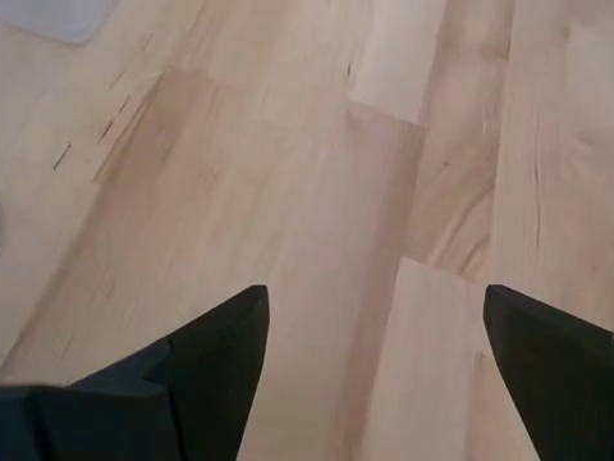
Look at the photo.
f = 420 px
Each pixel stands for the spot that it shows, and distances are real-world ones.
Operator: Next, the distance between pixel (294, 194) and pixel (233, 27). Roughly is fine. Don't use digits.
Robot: Ten centimetres
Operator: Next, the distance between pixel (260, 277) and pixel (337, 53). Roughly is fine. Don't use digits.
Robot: Fourteen centimetres
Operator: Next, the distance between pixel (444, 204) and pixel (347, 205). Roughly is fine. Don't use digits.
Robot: Six centimetres
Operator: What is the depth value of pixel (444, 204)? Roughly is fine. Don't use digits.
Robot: Twenty-two centimetres
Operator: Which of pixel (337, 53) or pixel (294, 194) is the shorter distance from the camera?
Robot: Pixel (294, 194)
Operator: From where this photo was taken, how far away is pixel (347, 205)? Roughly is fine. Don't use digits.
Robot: Twenty-one centimetres
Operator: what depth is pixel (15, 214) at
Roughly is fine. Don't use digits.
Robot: Eighteen centimetres
